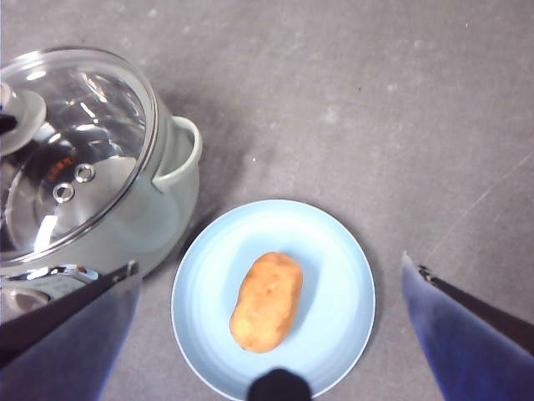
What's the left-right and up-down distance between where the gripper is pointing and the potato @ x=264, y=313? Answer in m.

Left by 0.008 metres, down by 0.142 metres.

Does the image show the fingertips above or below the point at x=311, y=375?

Above.

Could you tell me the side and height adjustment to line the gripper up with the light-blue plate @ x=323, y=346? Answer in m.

Right by 0.048 metres, down by 0.187 metres.

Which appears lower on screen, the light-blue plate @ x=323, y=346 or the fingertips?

The light-blue plate @ x=323, y=346.

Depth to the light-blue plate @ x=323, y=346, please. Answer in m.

Approx. 0.358 metres.

